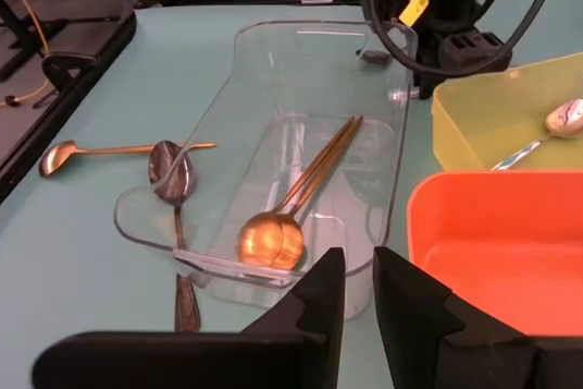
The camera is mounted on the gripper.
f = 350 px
Camera view: the copper-gold spoon at [284, 223] left or right of the gripper?
Answer: left
Which vertical adjustment, up or down in the camera picture, aims the jaws straight at the silver spoon at [566, 118]?
Answer: up
how far ahead of the gripper tips is the dark spoon at [174, 174] along its axis
Answer: 244 mm
